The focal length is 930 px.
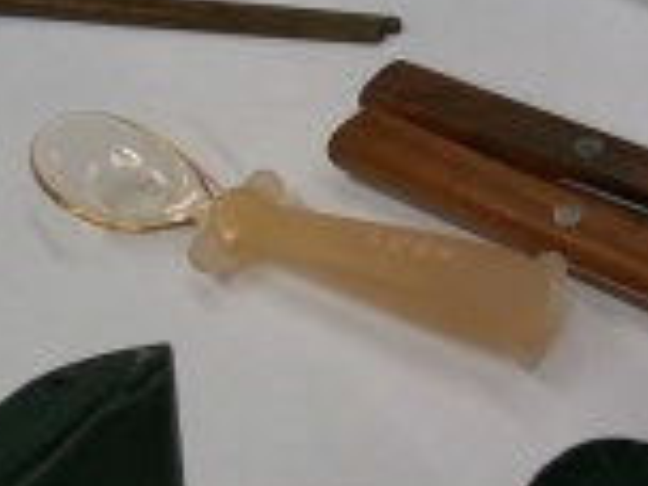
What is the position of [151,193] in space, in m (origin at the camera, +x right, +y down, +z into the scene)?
(-0.037, -0.011, 0.225)

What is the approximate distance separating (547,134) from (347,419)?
0.240ft

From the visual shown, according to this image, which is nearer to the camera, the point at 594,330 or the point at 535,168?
the point at 594,330

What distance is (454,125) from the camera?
20.2 cm

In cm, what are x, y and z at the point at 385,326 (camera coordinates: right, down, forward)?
(1.2, 1.6, 18.1)

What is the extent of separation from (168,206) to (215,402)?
2.23 inches

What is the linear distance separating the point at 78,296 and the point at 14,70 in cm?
10.6

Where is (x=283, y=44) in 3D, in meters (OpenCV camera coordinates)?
(-0.009, -0.053, 0.264)

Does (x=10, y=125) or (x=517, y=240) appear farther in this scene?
(x=10, y=125)

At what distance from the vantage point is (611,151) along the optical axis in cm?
18.2

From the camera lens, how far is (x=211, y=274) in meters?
0.20

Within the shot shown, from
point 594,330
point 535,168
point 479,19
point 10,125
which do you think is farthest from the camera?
point 10,125

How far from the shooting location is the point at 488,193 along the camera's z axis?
0.18 meters

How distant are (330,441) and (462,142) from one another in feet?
0.24

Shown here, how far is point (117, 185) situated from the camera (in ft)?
0.75

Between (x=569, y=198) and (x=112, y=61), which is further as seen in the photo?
(x=112, y=61)

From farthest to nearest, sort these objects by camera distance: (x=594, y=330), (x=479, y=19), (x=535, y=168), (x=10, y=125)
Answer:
(x=10, y=125), (x=479, y=19), (x=535, y=168), (x=594, y=330)

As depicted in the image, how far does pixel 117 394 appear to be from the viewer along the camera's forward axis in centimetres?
7.8

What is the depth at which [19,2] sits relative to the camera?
1.027 feet

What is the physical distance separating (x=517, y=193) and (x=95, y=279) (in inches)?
3.71

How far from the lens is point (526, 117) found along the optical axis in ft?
0.65

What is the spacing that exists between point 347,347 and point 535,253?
4.0 cm

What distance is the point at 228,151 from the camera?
9.27 inches
